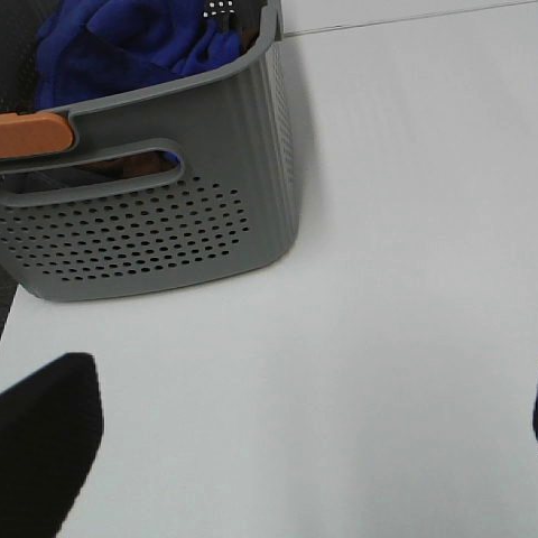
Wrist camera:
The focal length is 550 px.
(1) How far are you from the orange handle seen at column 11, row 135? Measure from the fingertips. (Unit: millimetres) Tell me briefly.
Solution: approx 262 millimeters
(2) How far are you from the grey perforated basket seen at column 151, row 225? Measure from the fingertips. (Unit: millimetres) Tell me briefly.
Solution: approx 293 millimeters
